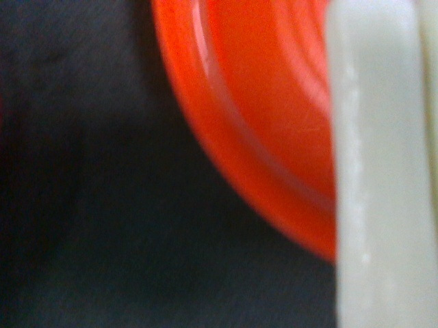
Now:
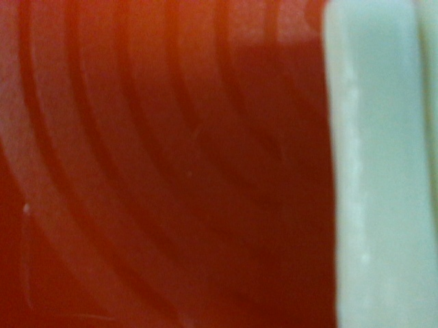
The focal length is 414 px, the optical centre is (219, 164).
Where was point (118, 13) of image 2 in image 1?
out of view
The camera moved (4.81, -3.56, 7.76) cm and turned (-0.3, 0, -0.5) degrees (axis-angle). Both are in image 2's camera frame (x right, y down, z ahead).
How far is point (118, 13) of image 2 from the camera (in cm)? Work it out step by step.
In image 1: out of view, so can't triangulate
Depth: about 6.0 cm
